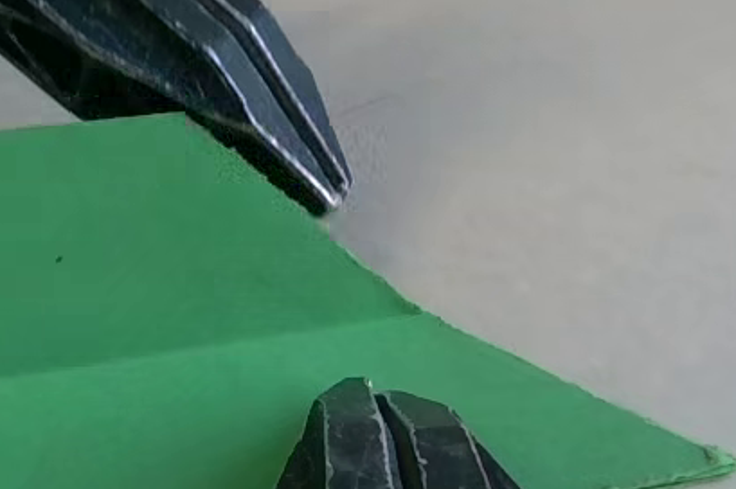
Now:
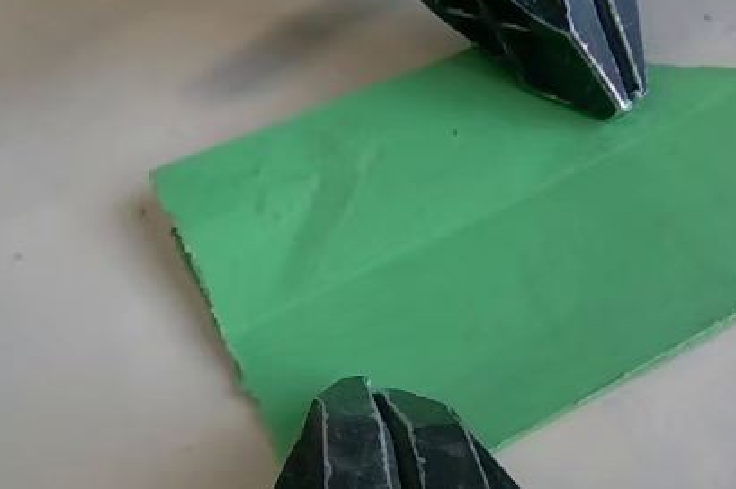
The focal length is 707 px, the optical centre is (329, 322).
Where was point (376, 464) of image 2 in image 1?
on the gripper
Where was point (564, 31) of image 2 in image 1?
moved
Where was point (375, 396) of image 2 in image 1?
on the gripper
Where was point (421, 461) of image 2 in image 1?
on the gripper
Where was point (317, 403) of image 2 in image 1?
on the gripper
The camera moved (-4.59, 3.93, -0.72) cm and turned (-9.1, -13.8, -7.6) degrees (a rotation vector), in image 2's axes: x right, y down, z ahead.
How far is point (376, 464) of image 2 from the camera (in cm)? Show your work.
Match in image 1: it moves with the camera, so can't triangulate
Depth by eye ≈ 7.1 cm
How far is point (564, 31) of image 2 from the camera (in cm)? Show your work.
Match in image 1: it moved, so can't triangulate
Depth by eye ≈ 12.1 cm
